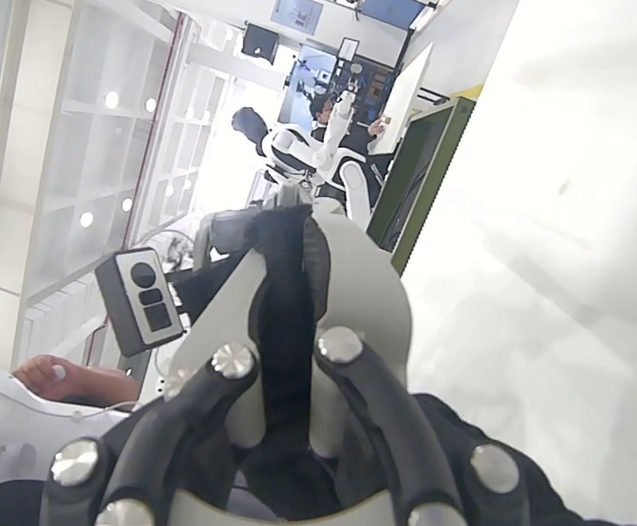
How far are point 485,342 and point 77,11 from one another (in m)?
4.914

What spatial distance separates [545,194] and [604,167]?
0.053 meters

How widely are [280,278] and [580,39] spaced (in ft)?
0.965

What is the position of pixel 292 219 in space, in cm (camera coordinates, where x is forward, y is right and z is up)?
(12.3, -0.7, 1.3)

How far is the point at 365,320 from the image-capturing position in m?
0.102

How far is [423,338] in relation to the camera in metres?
0.494

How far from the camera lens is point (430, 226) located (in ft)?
1.923

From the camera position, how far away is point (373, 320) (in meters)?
0.102

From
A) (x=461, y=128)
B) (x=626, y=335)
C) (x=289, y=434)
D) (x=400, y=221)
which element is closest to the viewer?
(x=289, y=434)

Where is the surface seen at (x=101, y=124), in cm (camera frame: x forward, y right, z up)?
(512.0, -280.3, 178.7)

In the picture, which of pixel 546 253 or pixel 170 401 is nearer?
pixel 170 401

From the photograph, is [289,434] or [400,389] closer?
[400,389]

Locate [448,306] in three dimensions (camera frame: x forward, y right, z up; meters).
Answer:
(0.461, 0.140, -0.046)

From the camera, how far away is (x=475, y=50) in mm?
3150

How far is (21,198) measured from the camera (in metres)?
3.972

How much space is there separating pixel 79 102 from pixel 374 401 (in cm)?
571.0

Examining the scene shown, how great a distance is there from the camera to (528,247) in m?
0.269

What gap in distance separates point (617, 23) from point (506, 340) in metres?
0.228

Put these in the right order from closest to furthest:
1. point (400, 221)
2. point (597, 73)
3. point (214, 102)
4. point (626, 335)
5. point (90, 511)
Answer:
point (90, 511)
point (626, 335)
point (597, 73)
point (400, 221)
point (214, 102)

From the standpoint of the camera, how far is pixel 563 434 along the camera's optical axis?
25.7 cm

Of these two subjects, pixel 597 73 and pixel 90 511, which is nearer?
pixel 90 511

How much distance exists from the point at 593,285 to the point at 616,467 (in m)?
0.095

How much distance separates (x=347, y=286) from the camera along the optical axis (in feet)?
0.347
